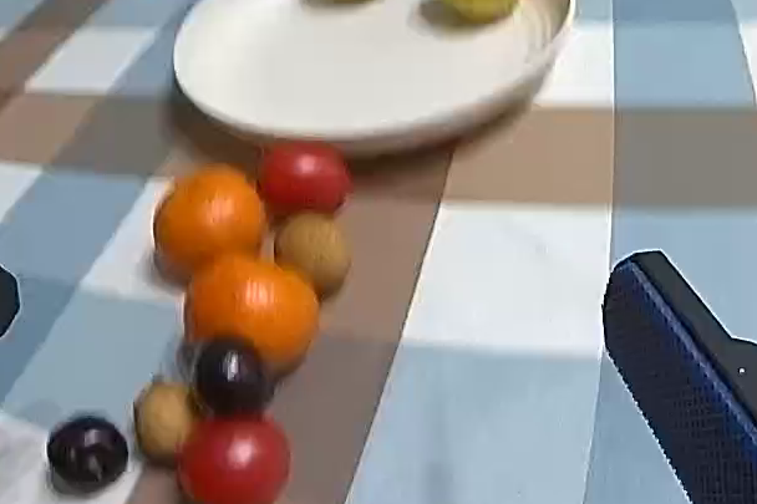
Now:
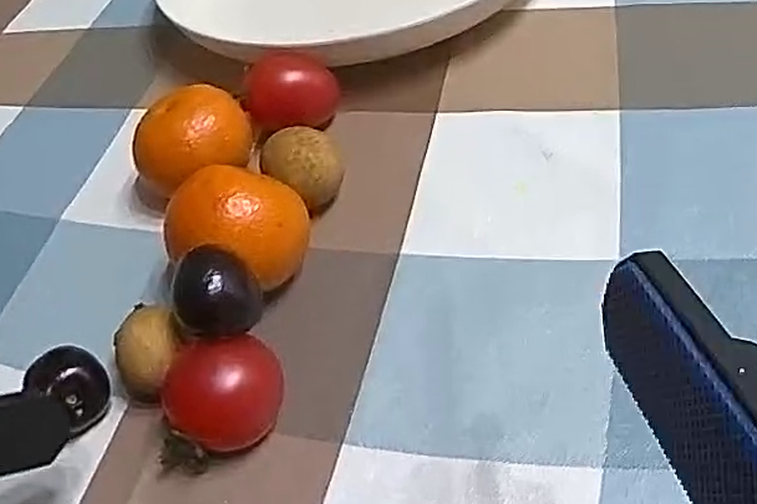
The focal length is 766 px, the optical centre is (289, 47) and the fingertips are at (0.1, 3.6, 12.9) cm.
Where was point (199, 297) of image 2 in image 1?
[217, 380]
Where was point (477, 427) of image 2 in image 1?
[466, 502]
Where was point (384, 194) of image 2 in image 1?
[387, 283]
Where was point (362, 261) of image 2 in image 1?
[366, 346]
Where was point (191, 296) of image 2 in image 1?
[209, 379]
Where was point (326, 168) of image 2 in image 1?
[335, 257]
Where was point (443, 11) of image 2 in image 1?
[453, 107]
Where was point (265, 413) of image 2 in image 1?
[273, 486]
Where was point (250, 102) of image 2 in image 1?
[266, 187]
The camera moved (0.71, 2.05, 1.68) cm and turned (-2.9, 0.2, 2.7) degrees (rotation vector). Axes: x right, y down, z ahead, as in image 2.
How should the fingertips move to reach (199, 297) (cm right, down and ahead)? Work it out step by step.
In image 1: (217, 380)
Lens distortion: too large to triangulate
Depth by eye ≈ 19.0 cm
Right of the camera ≈ -2.3 cm
Down from the camera ≈ 6.5 cm
Offset = (right, down, depth) − fingertips = (-2.3, 6.5, 19.0) − (0.1, 3.6, 12.9) = (-2.4, 2.9, 6.1) cm
Between the fingers? no
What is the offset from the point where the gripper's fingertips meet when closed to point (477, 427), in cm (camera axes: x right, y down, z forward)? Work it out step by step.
In image 1: (466, 502)
Lens distortion: too large to triangulate
Depth by eye ≈ 17.9 cm
Right of the camera ≈ 4.9 cm
Down from the camera ≈ 10.0 cm
Offset = (right, down, depth) − fingertips = (4.9, 10.0, 17.9) − (0.1, 3.6, 12.9) = (4.8, 6.4, 5.0) cm
Between the fingers? no
